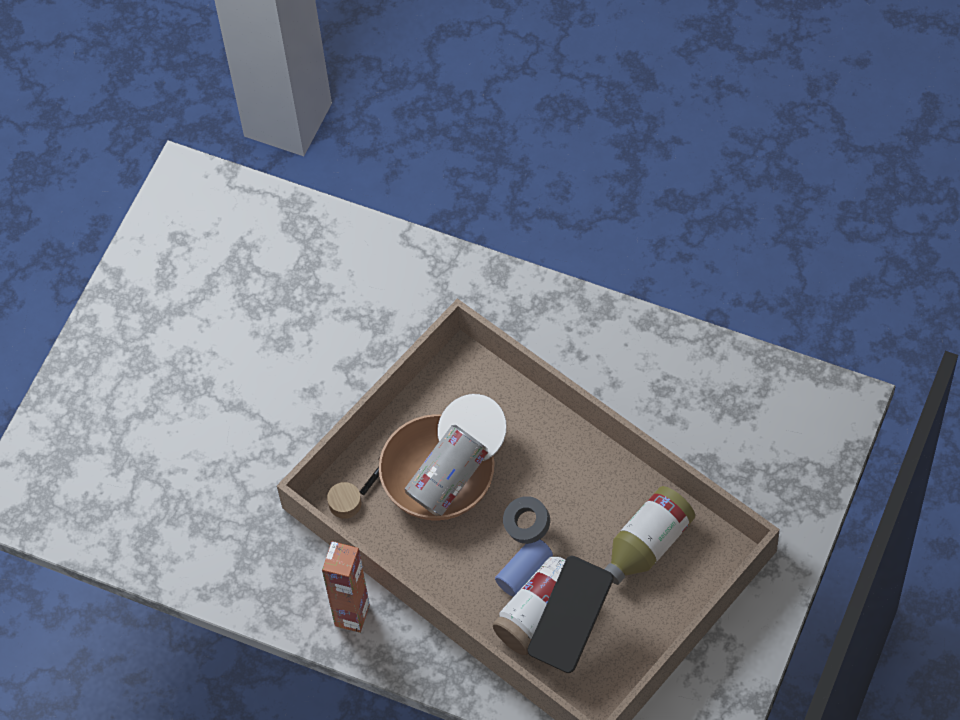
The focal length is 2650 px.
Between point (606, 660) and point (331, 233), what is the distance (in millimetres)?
825

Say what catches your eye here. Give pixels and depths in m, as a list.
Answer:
- phone [570,614]: 3.680 m

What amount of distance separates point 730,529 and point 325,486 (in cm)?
59.4

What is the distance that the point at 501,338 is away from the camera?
12.847 ft

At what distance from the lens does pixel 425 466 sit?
3.788 meters

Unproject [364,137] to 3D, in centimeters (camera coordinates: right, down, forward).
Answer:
(-22.3, -43.1, 513.3)

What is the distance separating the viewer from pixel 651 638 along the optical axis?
3.750m

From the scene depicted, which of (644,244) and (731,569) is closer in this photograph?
(731,569)

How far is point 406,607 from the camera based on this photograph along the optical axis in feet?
12.440

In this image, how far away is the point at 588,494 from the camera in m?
3.862

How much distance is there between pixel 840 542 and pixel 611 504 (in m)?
0.944

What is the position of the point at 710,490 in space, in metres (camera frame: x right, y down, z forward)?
(0.329, 0.186, 3.788)

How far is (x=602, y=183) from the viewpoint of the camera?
505.9 cm

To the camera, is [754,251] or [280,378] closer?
[280,378]

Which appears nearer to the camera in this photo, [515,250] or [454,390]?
[454,390]

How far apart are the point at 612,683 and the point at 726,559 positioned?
0.251 m

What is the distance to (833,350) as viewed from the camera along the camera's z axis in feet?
15.957

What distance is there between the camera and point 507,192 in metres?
5.058
